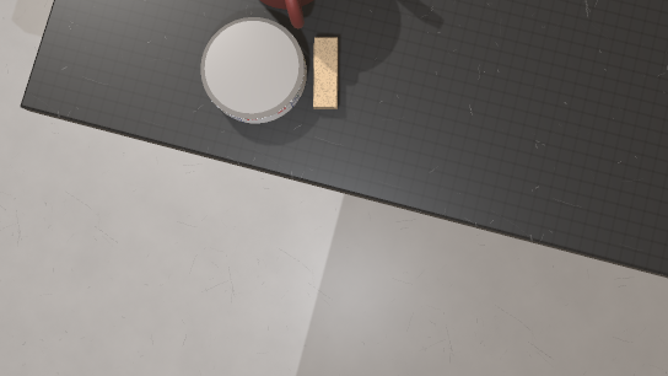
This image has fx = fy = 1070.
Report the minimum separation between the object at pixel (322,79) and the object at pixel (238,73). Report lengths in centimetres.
0.6 centimetres
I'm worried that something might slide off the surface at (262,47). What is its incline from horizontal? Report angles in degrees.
0°
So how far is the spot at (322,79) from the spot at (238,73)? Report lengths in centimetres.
7.0 centimetres
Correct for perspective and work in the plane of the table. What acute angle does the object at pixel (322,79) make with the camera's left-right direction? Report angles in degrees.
89°
